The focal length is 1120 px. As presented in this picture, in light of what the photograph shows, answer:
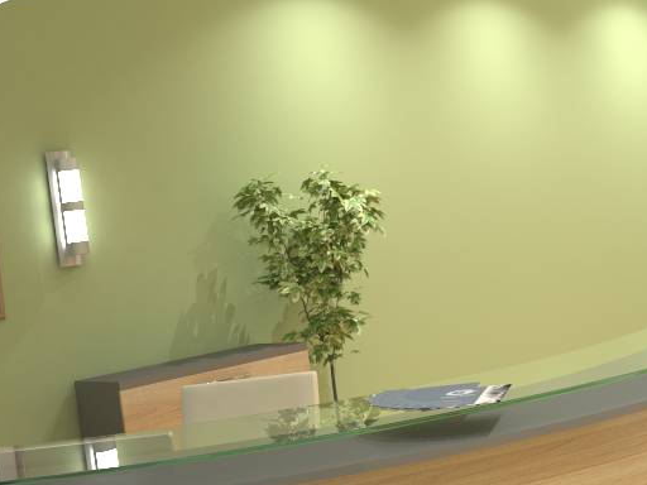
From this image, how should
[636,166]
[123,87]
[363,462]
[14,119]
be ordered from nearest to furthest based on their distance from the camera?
[363,462] → [14,119] → [123,87] → [636,166]

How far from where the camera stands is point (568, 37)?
8271mm

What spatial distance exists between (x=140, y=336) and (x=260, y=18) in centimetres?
201

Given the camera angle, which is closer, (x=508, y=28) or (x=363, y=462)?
(x=363, y=462)

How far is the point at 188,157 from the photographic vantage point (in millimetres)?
6106

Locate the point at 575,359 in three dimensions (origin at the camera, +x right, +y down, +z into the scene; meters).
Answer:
(0.56, 0.26, 2.54)

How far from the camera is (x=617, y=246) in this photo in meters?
8.39

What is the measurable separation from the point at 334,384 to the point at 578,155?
10.1 feet

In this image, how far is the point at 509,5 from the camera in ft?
25.9

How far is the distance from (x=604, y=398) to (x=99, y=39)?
4146 mm

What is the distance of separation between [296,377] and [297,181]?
2853mm

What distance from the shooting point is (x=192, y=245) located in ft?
19.9

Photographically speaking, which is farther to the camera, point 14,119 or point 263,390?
point 14,119

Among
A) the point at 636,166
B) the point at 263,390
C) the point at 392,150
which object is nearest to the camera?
the point at 263,390

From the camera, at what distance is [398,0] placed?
722cm

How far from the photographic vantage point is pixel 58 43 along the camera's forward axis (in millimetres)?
5674

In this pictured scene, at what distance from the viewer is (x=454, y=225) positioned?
7.34m

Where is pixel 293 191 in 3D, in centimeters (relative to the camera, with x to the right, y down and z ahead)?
(-17, -30, 654)

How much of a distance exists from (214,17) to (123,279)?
1.61 m

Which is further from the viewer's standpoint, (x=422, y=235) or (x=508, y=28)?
(x=508, y=28)

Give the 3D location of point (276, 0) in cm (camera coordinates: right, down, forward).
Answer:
(-28, -144, 659)

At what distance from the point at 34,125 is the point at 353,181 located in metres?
2.08

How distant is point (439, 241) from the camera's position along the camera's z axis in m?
7.24
